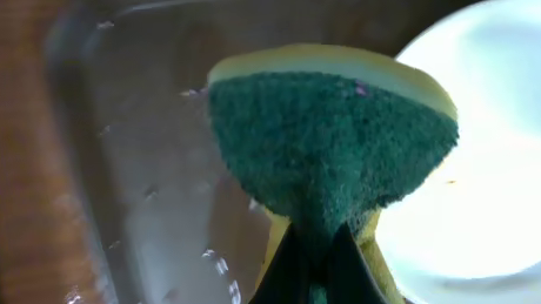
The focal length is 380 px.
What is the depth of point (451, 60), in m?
0.211
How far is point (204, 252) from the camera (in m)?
0.226
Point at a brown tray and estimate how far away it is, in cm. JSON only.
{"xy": [145, 33], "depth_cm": 20.2}
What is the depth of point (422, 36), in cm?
20.5
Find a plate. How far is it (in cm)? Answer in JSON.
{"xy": [528, 221], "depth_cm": 23.6}
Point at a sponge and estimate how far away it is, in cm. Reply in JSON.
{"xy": [335, 119], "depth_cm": 7.9}
